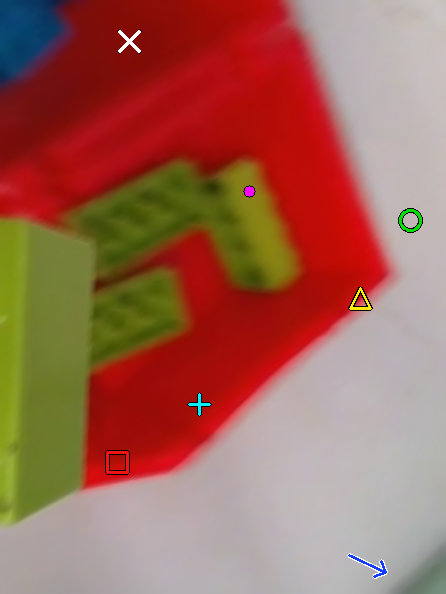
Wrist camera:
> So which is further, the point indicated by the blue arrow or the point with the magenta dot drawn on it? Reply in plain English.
I think the point indicated by the blue arrow.
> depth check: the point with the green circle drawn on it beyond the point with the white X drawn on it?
yep
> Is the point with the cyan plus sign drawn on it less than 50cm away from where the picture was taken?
yep
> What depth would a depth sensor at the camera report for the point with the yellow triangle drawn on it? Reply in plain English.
Depth: 31.6cm.
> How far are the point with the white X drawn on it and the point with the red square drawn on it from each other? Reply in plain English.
About 19.1cm.
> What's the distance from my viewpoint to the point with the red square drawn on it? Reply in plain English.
Maybe 27.4cm.
